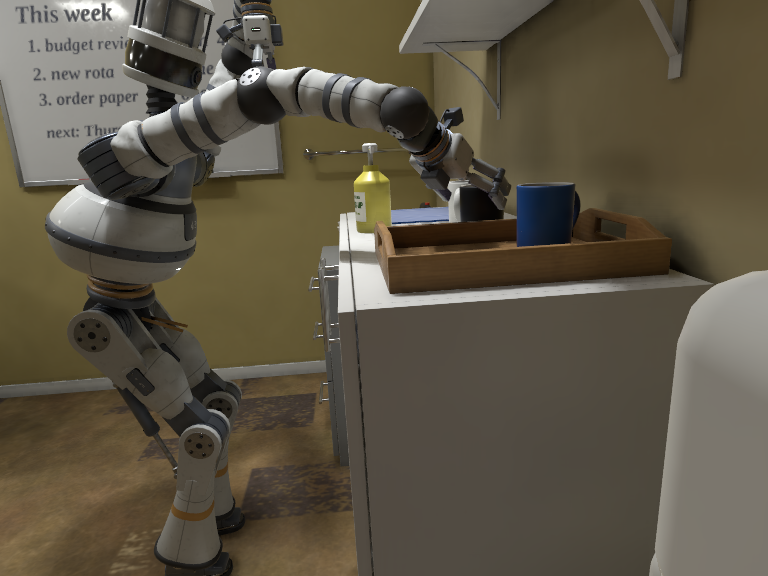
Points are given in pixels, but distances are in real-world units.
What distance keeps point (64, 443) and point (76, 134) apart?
1240mm

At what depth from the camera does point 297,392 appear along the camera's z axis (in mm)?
2227

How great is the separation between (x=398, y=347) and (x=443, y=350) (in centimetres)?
5.0

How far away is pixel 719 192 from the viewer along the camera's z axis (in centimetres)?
55.5

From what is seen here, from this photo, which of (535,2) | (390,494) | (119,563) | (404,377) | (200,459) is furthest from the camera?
(119,563)

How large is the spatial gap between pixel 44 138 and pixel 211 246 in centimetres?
78.1

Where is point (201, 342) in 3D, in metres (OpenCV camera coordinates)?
(-0.858, 0.256, 2.343)

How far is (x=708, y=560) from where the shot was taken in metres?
0.110

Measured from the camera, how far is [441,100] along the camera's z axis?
200.5cm

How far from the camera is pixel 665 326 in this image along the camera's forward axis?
0.564 m

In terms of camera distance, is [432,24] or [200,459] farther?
[200,459]

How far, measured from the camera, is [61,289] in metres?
2.227

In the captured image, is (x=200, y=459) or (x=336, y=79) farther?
(x=200, y=459)

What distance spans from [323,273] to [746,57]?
0.687m

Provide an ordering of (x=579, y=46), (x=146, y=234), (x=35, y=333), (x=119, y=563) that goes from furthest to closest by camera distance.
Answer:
(x=35, y=333) > (x=119, y=563) > (x=146, y=234) > (x=579, y=46)

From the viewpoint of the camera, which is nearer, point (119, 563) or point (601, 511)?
point (601, 511)

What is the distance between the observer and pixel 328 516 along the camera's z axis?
1.448 m

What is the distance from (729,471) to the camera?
10.2 centimetres

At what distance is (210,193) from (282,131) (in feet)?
1.361

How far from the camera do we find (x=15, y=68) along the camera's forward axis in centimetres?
198.1

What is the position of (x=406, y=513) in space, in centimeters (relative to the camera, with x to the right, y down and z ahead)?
(2.7, 27.1, 59.9)

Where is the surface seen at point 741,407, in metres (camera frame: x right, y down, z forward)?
(0.070, 0.023, 0.097)

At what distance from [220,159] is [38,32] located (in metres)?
0.817
